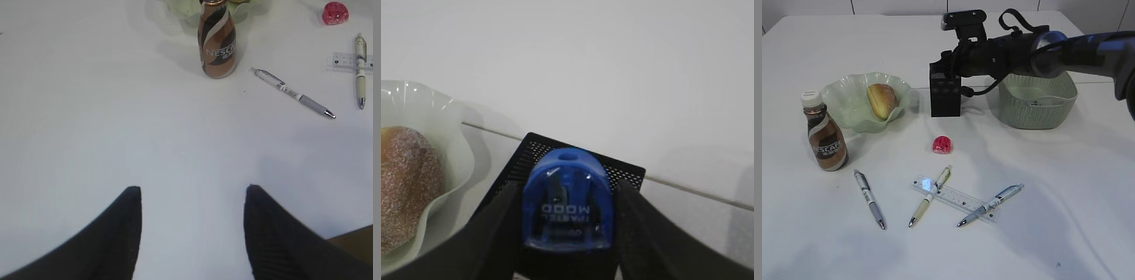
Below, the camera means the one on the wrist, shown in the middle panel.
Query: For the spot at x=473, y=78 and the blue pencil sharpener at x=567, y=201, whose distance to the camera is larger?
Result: spot at x=473, y=78
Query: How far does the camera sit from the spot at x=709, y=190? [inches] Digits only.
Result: 10
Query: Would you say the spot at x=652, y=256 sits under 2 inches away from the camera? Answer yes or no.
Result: No
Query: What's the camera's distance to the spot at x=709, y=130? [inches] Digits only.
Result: 12
